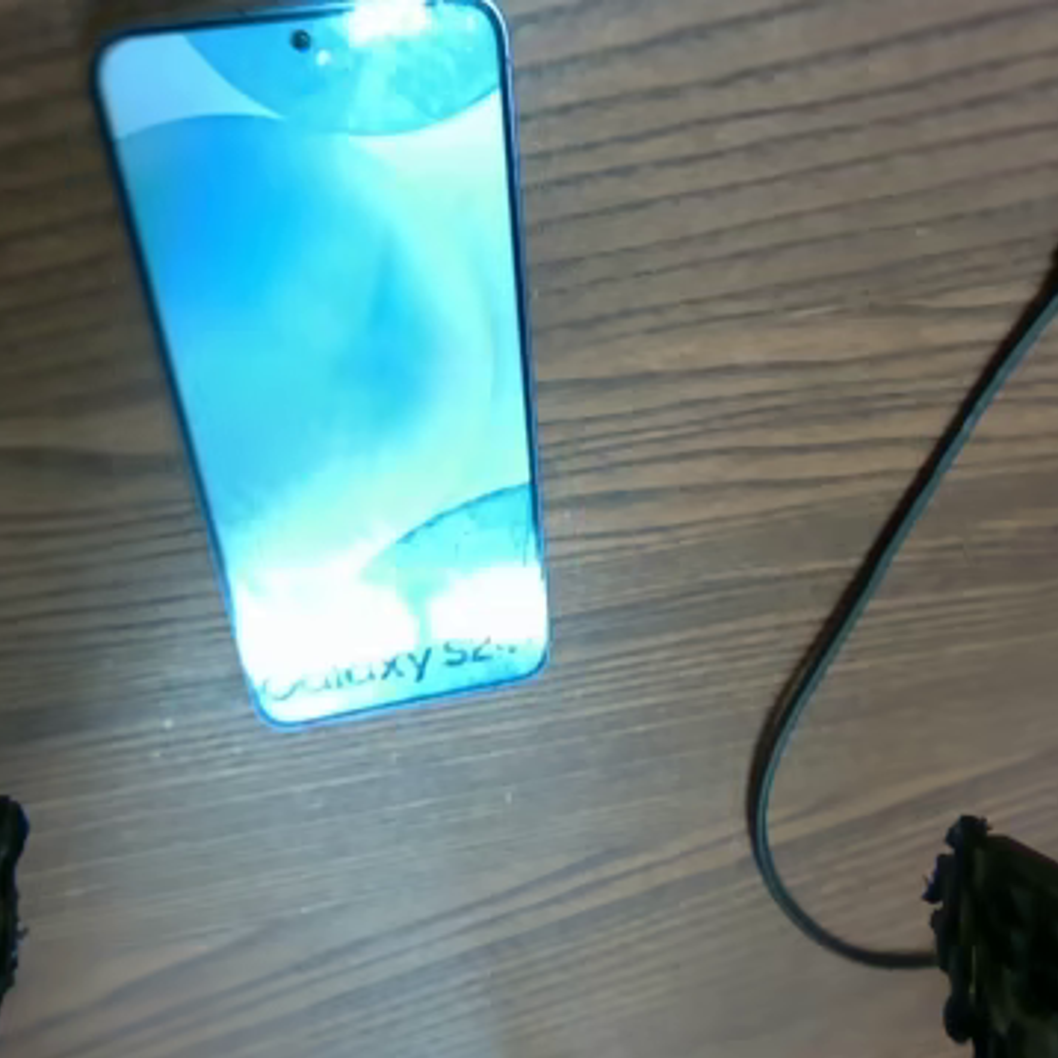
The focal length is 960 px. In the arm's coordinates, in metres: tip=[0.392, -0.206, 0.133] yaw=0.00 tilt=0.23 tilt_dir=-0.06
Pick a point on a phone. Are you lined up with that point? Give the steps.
Phone: pixel (308, 122)
Spot straight below the gripper: (353, 425)
Error right in the picture ~ -0.005 m
Error up in the picture ~ 0.060 m
Picture right, in the arm's axes = (cos(yaw), sin(yaw)) = (cos(0.00), sin(0.00)) = (1.000, 0.000)
Picture up, in the arm's axes = (-sin(yaw), cos(yaw)) = (0.000, 1.000)
Move = error right * picture right + error up * picture up = -0.005 * (1.000, 0.000) + 0.060 * (0.000, 1.000) = (-0.005, 0.060) m
Goal = tip + move = (0.392, -0.206) + (-0.005, 0.060) = (0.387, -0.146) m
Distance to move = sqrt((-0.005)**2 + 0.060**2) = 0.060 m
Lined up (within 0.02 m)? 0.060 >= 0.02, so no
